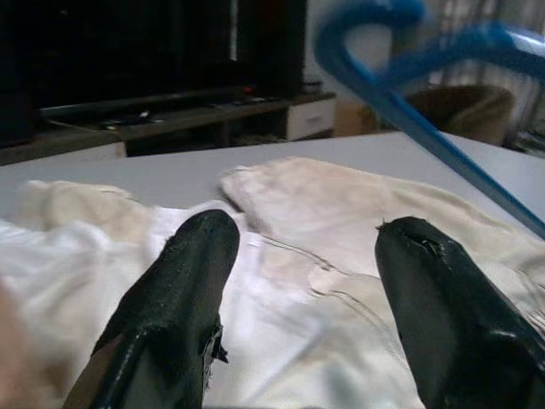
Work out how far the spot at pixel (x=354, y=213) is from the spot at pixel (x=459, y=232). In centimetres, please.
That's roughly 12.5 centimetres.
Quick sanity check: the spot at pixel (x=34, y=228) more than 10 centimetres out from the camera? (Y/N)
Y
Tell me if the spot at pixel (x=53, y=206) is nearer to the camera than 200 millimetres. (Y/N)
N
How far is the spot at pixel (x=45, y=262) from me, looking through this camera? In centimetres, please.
The spot at pixel (x=45, y=262) sits about 28.3 centimetres away.
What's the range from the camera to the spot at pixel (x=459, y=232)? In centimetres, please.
It's about 43.7 centimetres away.
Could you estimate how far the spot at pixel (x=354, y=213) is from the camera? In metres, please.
Depth: 0.476 metres.
